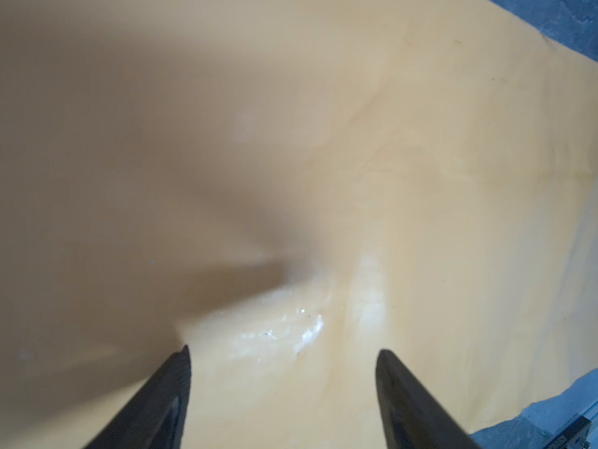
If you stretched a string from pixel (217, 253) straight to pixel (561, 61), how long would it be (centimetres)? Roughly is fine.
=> 24
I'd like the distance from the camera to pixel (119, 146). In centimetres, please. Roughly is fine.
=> 8
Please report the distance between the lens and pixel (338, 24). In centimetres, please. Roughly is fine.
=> 10
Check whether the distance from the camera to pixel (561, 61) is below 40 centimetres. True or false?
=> true
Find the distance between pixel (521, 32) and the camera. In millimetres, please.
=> 158
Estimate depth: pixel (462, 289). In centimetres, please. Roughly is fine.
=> 19
